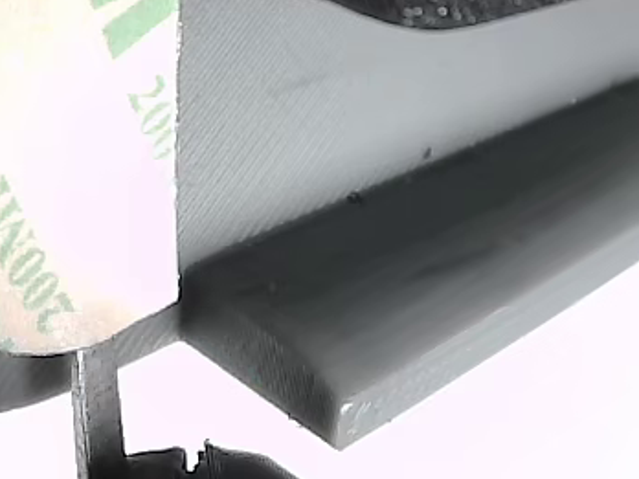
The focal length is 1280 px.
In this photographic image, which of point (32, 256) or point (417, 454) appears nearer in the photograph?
point (32, 256)

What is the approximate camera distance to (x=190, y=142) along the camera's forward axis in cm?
11.1

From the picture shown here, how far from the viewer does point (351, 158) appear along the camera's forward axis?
0.430ft

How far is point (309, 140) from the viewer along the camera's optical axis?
4.90 inches

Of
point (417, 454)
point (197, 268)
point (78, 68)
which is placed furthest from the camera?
point (417, 454)

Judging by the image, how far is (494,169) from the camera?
0.475 ft

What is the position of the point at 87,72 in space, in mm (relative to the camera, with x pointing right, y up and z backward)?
(-18, 13, -97)

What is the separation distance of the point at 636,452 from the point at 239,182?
1.192ft

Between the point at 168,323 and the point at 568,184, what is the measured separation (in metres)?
0.05

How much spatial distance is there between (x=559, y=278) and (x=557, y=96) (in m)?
0.03

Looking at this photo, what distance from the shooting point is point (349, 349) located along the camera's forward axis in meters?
0.11

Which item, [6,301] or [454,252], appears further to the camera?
[454,252]

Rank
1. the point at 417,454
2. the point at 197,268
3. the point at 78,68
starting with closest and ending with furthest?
the point at 78,68 → the point at 197,268 → the point at 417,454

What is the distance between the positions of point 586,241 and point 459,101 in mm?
21

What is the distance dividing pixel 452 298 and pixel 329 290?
13 mm

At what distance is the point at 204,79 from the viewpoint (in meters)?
0.11

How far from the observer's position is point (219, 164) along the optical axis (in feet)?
0.38

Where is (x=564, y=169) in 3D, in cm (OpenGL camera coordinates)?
(2.9, 0.8, -14.8)

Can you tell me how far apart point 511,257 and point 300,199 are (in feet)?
0.07

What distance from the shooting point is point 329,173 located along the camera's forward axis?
129 millimetres

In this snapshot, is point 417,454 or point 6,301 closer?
point 6,301

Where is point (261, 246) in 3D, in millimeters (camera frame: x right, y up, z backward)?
(-6, -1, -123)

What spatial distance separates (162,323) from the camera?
0.12 m
